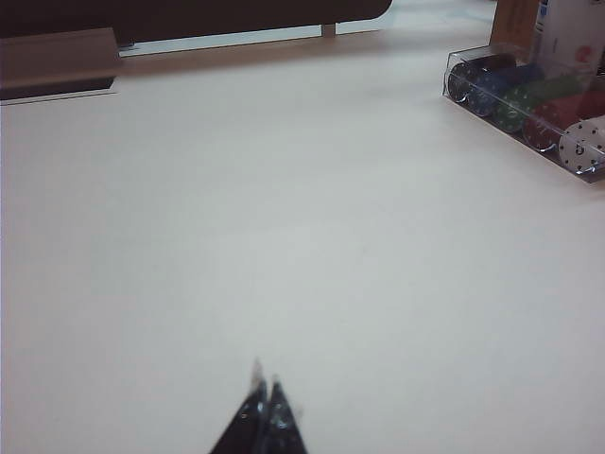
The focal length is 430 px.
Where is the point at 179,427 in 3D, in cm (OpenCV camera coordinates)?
(-6.2, 9.8, 20.9)

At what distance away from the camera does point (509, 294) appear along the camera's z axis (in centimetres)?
26.3

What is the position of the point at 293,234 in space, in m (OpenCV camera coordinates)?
(-0.011, 0.006, 0.319)

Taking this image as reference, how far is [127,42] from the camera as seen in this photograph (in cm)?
64.7

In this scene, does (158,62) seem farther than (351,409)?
Yes

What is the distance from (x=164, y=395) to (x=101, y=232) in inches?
6.40

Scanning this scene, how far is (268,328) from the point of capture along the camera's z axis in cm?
25.2

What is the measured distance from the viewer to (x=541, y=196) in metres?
0.339

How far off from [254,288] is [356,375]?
8.9cm

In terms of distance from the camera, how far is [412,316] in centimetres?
25.4

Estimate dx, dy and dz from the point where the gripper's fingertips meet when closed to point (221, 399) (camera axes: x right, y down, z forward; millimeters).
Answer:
(-35, 51, 123)

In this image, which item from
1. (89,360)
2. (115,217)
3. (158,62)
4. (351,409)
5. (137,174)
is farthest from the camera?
(158,62)

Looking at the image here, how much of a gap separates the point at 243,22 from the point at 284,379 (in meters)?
0.589

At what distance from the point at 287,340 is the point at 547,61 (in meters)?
0.390

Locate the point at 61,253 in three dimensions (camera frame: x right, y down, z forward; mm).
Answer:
(-180, 20, 316)

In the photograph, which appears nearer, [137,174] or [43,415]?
[43,415]

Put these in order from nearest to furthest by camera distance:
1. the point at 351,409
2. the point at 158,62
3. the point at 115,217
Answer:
the point at 351,409 < the point at 115,217 < the point at 158,62

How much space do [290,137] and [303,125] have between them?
30 millimetres

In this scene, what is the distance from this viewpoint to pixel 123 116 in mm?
499

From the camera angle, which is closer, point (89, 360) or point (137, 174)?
point (89, 360)

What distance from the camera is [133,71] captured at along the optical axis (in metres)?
0.624

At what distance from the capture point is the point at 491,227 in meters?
0.313

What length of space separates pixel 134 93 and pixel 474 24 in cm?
55.2

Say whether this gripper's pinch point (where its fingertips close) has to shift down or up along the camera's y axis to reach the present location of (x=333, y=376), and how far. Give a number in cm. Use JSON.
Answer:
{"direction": "down", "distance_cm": 4.2}

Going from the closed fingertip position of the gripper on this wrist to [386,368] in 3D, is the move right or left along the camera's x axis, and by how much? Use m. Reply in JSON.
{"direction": "right", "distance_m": 0.050}

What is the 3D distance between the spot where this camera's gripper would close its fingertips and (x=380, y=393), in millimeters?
138

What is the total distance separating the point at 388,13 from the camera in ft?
2.622
